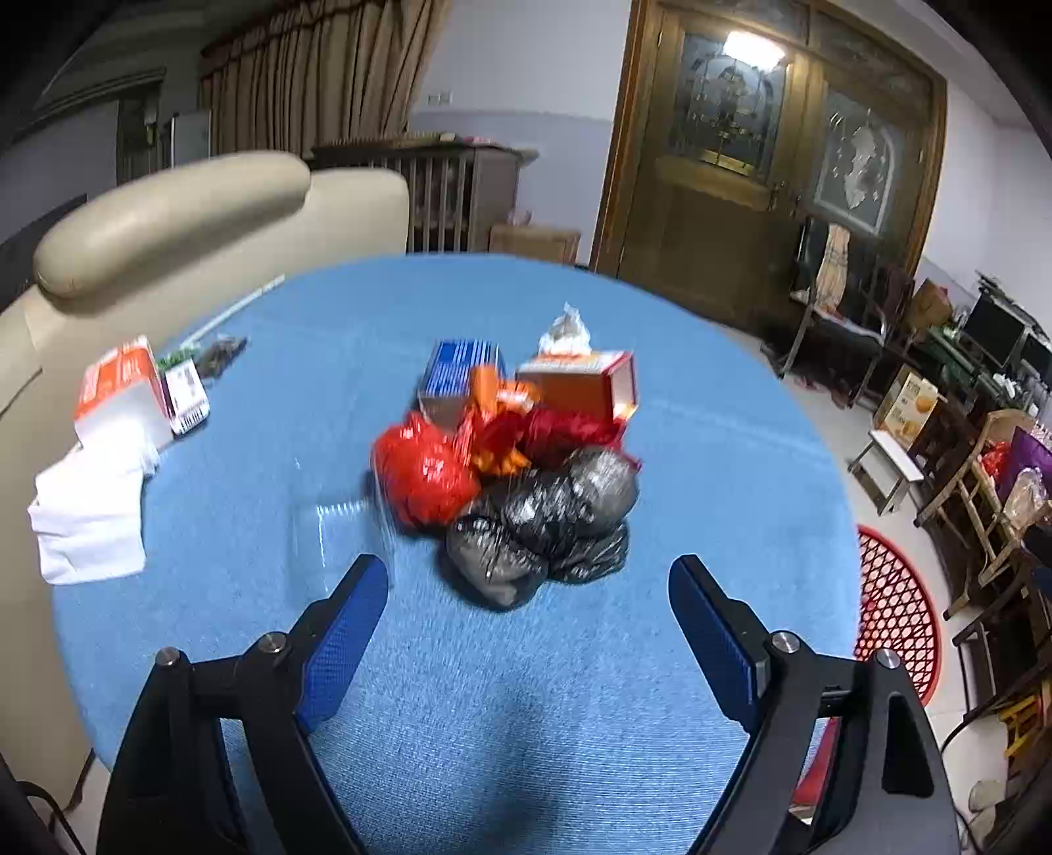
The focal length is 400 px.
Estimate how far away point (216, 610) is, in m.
0.169
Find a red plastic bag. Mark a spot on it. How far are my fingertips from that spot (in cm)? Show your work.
Where the fingertips would meet: at (524, 556), depth ≈ 13.1 cm
Red plastic bag: at (421, 473), depth ≈ 22.0 cm
Ahead = object depth − fingertip depth = 22.0 − 13.1 = 8.9 cm
Right of the fingertips ≈ -5.7 cm
Down from the fingertips ≈ -2.3 cm
Total distance = √(ahead² + right² + down²) = √(8.9² + (-5.7)² + (-2.3)²) = 10.8 cm
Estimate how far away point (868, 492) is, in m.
1.250
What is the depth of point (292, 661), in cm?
6.3
